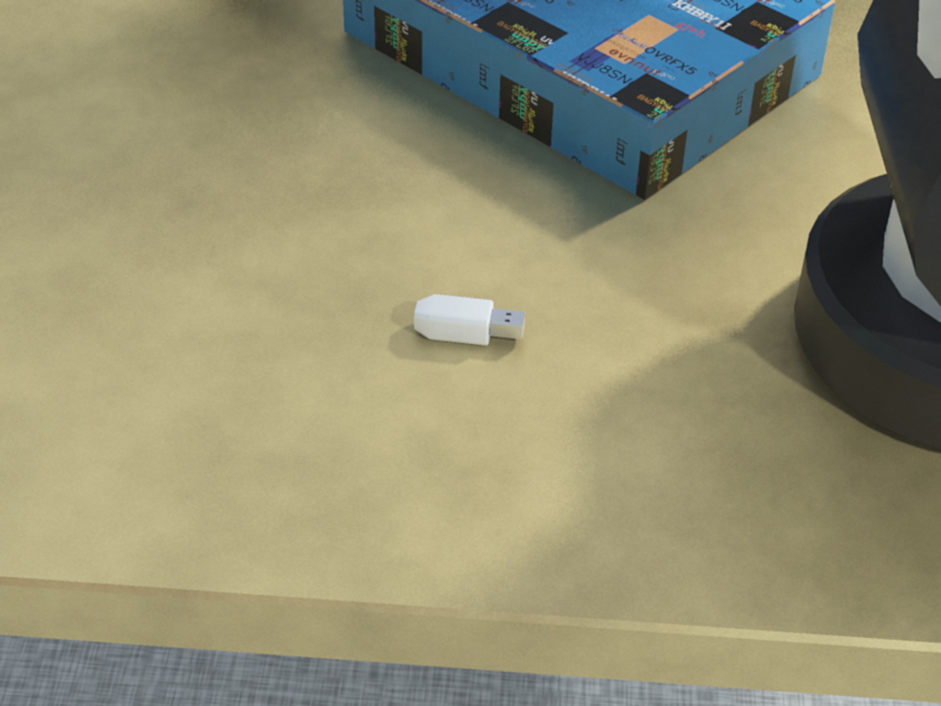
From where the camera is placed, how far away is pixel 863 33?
1.904 ft

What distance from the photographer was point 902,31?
0.547 meters

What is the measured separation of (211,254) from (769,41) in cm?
24.1

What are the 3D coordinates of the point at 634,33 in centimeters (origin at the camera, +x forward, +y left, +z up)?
(68.8, -6.7, 13.0)

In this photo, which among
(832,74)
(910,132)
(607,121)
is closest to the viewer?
(910,132)

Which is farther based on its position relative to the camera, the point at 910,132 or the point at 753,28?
the point at 753,28

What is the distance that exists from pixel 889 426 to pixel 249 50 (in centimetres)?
33.3

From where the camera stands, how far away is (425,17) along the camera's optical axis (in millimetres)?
708

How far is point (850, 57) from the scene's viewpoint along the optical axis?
2.451ft

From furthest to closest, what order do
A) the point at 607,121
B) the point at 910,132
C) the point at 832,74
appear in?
the point at 832,74
the point at 607,121
the point at 910,132

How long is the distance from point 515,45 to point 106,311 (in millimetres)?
197

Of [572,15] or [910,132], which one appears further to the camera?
[572,15]

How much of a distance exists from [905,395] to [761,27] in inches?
7.84

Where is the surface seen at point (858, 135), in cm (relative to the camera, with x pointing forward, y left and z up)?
(70.5, -16.2, 9.1)

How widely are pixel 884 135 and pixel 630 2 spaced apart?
0.604ft

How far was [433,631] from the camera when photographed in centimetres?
52.8

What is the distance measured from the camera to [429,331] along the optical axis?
60.5 cm

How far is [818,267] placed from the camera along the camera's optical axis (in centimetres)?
59.0

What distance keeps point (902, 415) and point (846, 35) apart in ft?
0.832

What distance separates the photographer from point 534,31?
0.687 meters

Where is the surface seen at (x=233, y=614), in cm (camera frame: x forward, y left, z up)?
(52.9, 7.4, -8.2)

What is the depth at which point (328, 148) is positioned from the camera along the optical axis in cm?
69.2
